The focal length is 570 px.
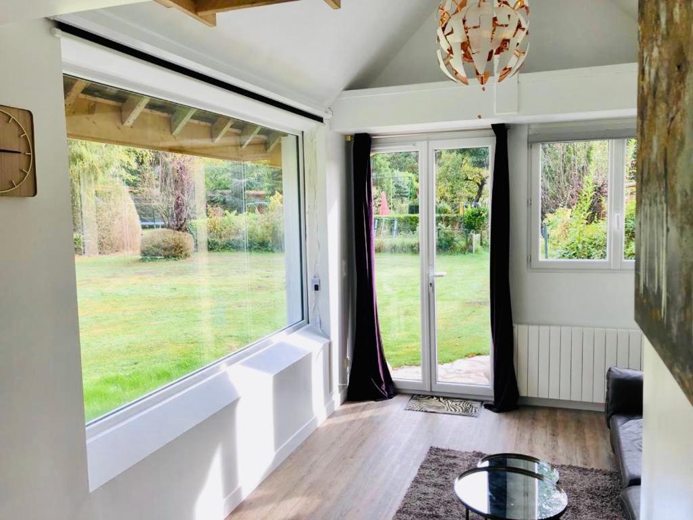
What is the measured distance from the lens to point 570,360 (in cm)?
448

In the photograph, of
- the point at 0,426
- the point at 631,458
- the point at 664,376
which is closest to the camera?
the point at 664,376

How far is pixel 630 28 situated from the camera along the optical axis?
13.5 feet

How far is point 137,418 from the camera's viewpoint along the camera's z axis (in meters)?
2.72

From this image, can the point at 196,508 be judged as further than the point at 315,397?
No

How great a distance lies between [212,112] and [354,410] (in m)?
2.60

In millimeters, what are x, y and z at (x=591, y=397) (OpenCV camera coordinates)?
(1909, 1070, 4449)

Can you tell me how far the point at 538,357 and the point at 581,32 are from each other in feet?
8.17

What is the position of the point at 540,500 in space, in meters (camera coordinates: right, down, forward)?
(0.85, 1.05, 2.49)

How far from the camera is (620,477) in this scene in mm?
3240

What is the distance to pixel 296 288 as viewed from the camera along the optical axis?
450cm

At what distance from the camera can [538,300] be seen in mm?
4613

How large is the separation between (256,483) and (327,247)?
1846 mm

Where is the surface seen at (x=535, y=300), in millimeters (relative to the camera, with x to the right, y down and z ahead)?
(1533, 332, 4621)

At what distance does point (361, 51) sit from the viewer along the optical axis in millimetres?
4129

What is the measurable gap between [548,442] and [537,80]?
2541 mm

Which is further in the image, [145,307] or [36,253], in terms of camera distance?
[145,307]

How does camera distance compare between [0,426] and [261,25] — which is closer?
[0,426]

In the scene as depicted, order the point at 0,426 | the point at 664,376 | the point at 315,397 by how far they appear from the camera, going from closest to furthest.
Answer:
the point at 664,376, the point at 0,426, the point at 315,397

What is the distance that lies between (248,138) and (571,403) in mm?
3236

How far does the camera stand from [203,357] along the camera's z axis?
3.34m

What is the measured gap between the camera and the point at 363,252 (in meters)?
4.82

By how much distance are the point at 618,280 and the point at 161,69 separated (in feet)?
11.8
